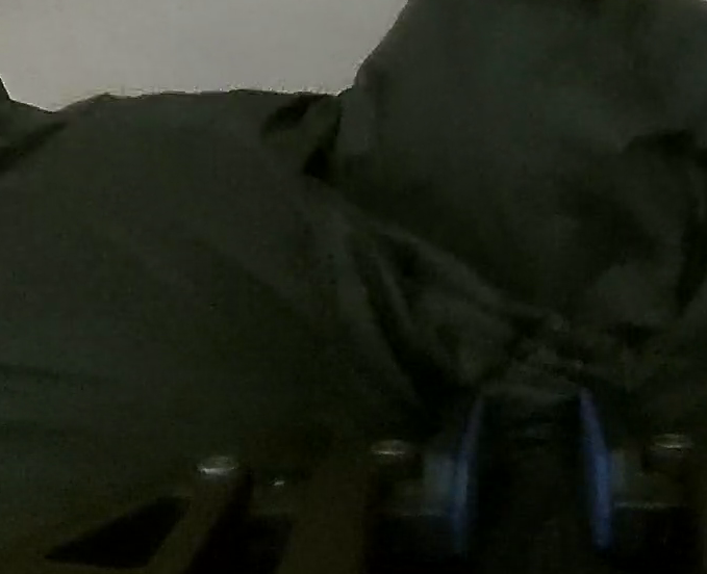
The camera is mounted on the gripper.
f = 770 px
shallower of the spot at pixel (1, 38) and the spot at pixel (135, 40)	The spot at pixel (135, 40)
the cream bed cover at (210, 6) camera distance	36.2cm
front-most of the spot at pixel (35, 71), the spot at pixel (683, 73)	The spot at pixel (683, 73)
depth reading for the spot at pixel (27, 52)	38.6cm
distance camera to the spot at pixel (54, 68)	36.1cm
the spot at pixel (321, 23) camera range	31.6cm
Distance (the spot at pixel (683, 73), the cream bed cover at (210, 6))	26.7cm
